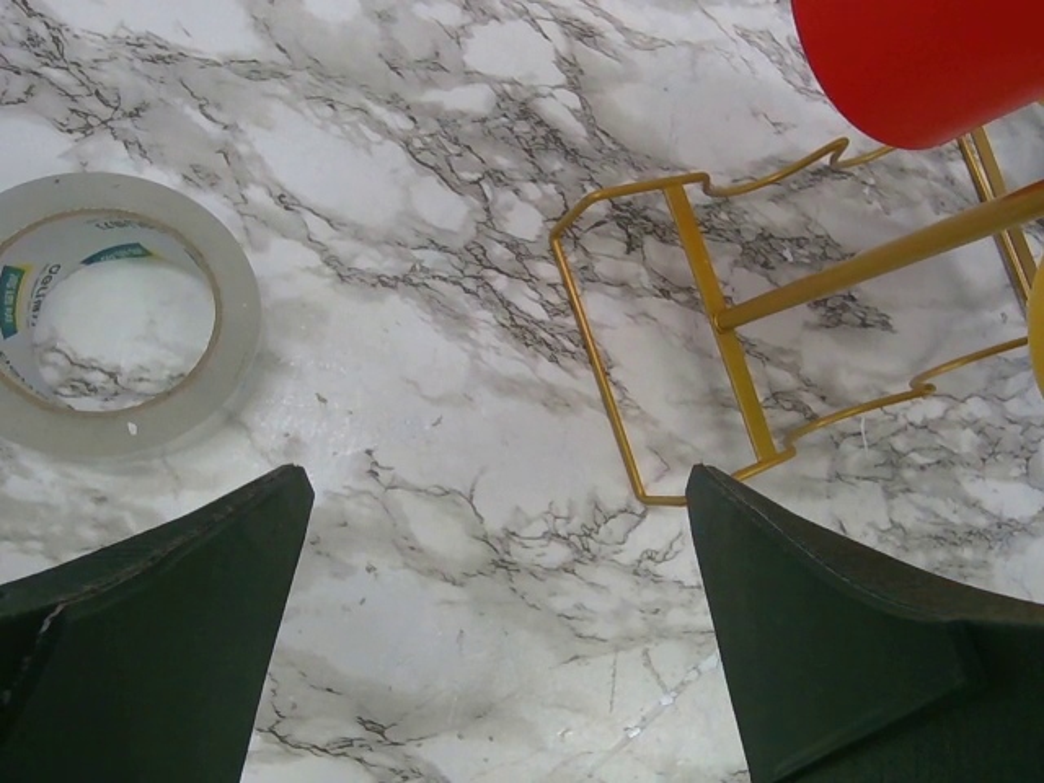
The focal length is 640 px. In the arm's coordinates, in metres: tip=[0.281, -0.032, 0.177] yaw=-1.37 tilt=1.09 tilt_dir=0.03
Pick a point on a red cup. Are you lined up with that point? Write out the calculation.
Red cup: at (919, 72)
Going straight down, the gripper lands at: (404, 500)
Offset right in the picture ≈ 0.102 m
Offset up in the picture ≈ 0.106 m
Picture right, in the arm's axes = (cos(yaw), sin(yaw)) = (cos(-1.37), sin(-1.37)) = (0.199, -0.980)
Picture up, in the arm's axes = (-sin(yaw), cos(yaw)) = (0.980, 0.199)
Move = offset right * picture right + offset up * picture up = 0.102 * (0.199, -0.980) + 0.106 * (0.980, 0.199) = (0.124, -0.079) m
New position = tip + move = (0.281, -0.032) + (0.124, -0.079) = (0.405, -0.111) m
Distance to move = sqrt(0.124^2 + (-0.079)^2) = 0.147 m
Lined up (within 0.02 m)? 0.147 >= 0.02, so no
